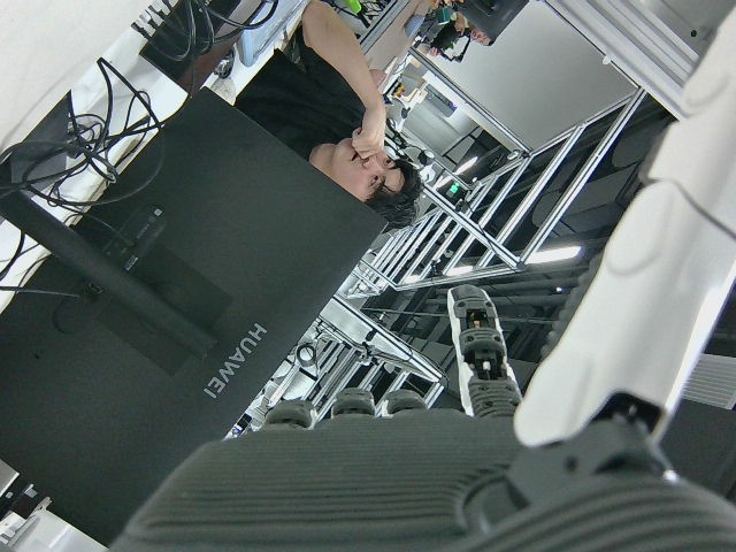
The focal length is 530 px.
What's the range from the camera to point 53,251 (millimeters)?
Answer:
576 millimeters
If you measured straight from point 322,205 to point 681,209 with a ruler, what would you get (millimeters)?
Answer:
641 millimeters
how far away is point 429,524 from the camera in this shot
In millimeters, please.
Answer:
77 millimeters
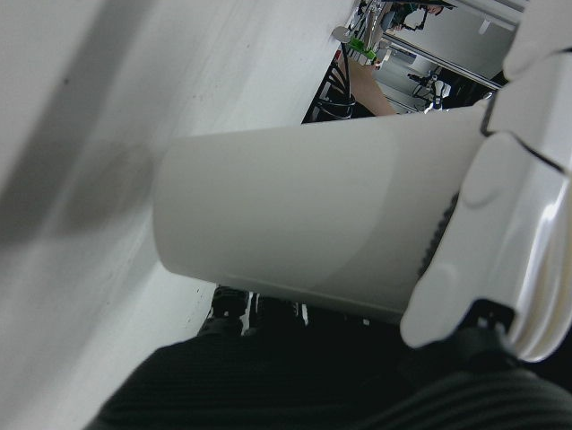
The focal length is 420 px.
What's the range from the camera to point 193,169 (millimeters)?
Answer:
133 millimeters
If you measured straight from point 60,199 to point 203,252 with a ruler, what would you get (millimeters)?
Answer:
58 millimeters
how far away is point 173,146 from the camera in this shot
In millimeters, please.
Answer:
143 millimeters
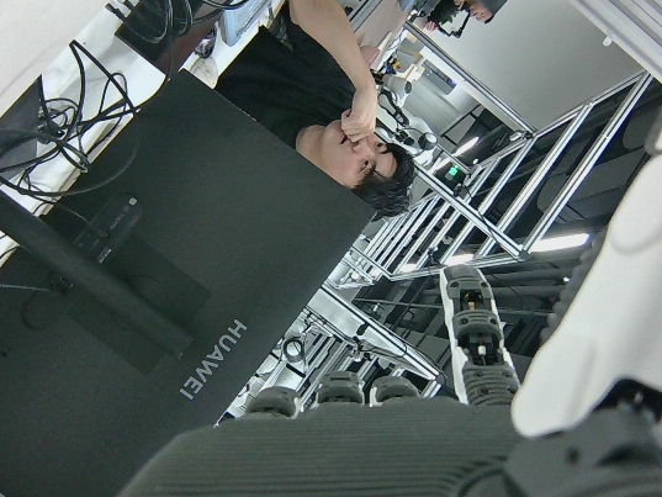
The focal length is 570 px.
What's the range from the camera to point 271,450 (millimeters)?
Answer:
91 millimeters
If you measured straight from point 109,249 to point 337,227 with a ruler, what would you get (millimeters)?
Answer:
274 millimeters
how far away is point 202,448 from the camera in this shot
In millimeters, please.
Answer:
92 millimeters
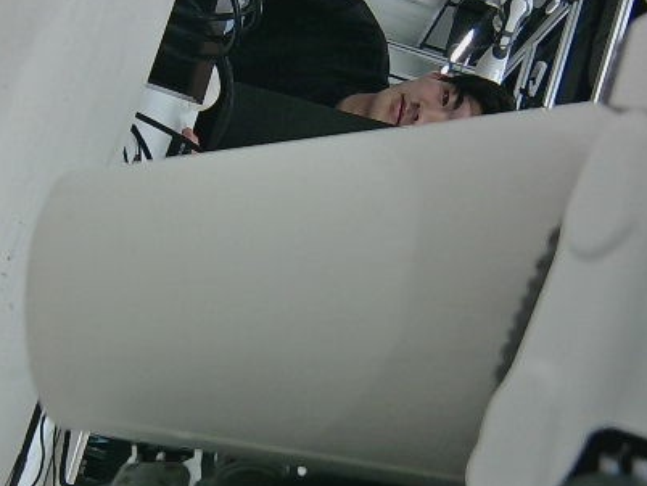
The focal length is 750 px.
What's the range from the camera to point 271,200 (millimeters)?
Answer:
120 millimeters
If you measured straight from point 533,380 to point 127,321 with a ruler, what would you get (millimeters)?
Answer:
68 millimeters
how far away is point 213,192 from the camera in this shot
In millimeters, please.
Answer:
125 millimeters
